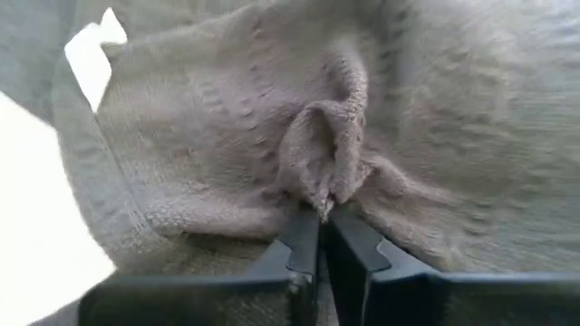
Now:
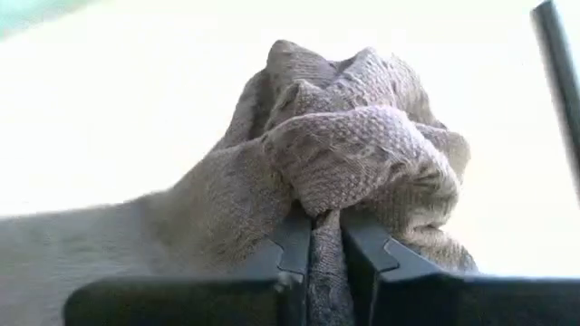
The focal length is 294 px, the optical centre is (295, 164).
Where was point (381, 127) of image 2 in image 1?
moved
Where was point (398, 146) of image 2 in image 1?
moved
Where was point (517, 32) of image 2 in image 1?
out of view
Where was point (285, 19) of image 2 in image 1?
out of view
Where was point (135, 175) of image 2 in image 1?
out of view
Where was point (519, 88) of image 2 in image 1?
out of view
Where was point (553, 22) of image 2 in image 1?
out of view
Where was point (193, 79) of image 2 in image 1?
out of view
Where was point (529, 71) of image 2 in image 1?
out of view
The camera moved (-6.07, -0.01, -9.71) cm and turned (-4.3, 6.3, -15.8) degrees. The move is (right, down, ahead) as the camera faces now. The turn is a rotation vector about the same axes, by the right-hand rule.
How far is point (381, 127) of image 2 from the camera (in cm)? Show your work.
In image 1: it moved, so can't triangulate
Depth ~ 9.1 cm
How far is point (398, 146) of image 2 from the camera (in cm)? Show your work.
In image 1: it moved, so can't triangulate
Depth ~ 9.0 cm
